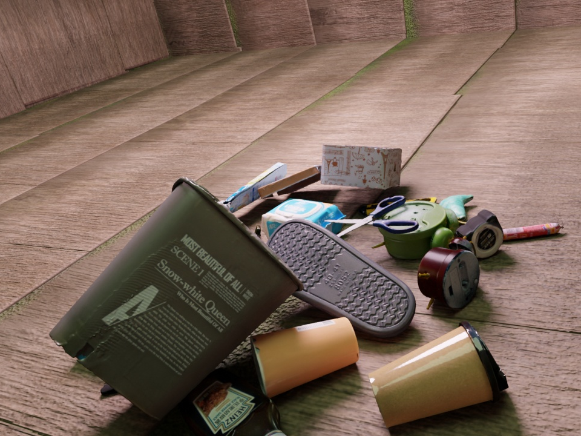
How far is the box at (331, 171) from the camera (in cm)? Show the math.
Edges: (257, 189), (399, 179)
True size parallel to the image plane ≈ 28.5 cm
Size in pixels = √((399 - 257)² + (189 - 179)²) = 142 px
Focal length ≈ 560 px
Depth = focal length × true size / size in pixels = 560 × 28.5 / 142 = 112.4 cm
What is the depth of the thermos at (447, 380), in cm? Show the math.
Edges: (381, 414), (490, 353)
True size parallel to the image plane ≈ 13.8 cm
Size in pixels = √((490 - 381)² + (414 - 353)²) = 125 px
Depth = focal length × true size / size in pixels = 560 × 13.8 / 125 = 61.8 cm
